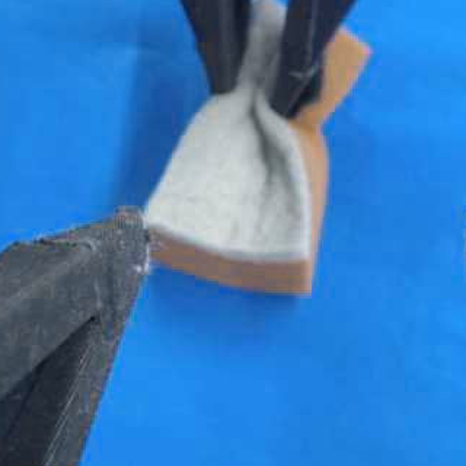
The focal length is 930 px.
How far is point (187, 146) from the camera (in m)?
0.313
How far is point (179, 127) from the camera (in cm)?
35.2
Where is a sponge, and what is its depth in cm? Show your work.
Position in the image: (235, 208)
Opposite edges: (188, 126), (328, 161)
Span in the image = √((328 - 188)² + (161 - 126)²) = 144 px
Real span ≈ 5.1 cm
Depth = focal length × real span / span in the image = 930 × 5.1 / 144 = 32.9 cm
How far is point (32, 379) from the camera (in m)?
0.136
